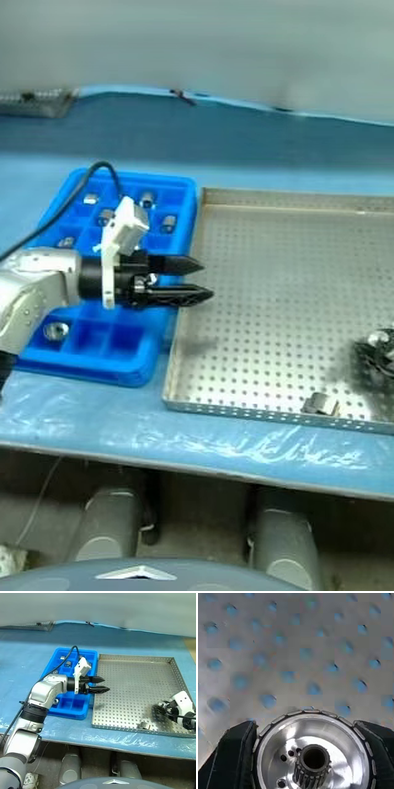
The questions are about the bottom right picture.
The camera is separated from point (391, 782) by 0.07 m.
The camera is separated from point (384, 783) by 0.08 m.
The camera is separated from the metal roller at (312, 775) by 0.08 m.
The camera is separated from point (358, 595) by 0.16 m.
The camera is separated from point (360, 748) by 0.08 m.
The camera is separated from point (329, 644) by 0.14 m.
